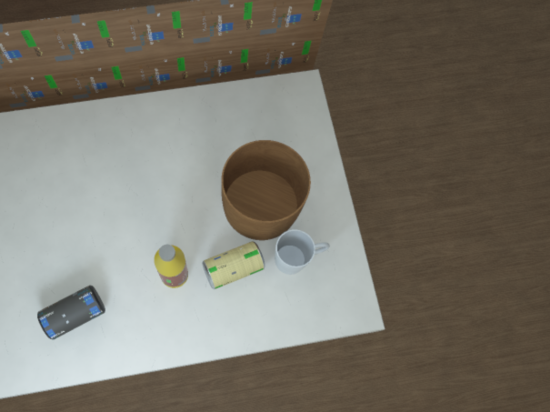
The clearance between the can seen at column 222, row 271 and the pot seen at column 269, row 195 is 1.3 centimetres.
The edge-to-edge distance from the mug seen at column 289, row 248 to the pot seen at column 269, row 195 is 1.3 centimetres.
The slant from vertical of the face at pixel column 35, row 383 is 90°.
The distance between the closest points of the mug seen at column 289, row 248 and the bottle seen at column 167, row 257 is 18.5 centimetres.
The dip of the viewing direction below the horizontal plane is 68°.
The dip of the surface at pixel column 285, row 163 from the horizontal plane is 88°.
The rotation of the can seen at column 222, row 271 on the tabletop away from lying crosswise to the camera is 24°.
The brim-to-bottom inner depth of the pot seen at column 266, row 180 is 13.4 centimetres.
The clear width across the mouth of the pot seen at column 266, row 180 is 17.6 centimetres.
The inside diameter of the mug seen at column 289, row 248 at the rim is 7.6 centimetres.
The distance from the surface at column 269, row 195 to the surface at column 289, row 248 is 13.2 centimetres.
